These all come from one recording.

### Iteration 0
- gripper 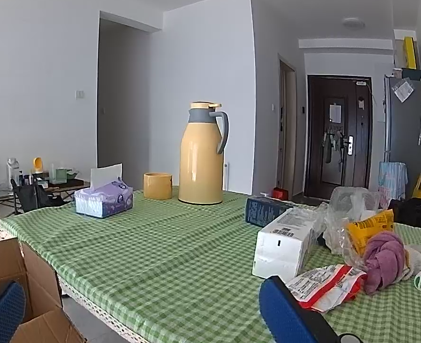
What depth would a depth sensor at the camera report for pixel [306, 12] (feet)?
~11 ft
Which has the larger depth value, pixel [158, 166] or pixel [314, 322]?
pixel [158, 166]
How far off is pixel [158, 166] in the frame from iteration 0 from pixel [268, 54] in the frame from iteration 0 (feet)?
~7 ft

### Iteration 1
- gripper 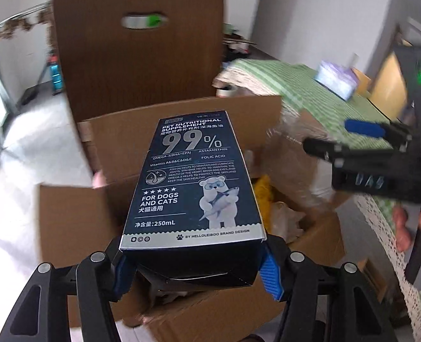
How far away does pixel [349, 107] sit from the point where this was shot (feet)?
~1 ft
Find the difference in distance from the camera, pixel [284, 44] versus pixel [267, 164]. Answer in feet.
~8 ft
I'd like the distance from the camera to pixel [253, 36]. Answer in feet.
~11 ft
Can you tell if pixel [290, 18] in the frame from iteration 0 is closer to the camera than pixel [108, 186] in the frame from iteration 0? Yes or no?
no
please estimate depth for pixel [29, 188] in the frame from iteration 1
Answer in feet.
~3 ft
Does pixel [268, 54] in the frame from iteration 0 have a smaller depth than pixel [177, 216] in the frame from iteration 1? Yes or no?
no
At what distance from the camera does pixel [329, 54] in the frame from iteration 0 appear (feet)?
~15 ft
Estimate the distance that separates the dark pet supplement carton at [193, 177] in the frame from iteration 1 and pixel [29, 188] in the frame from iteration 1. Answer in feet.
~4 ft
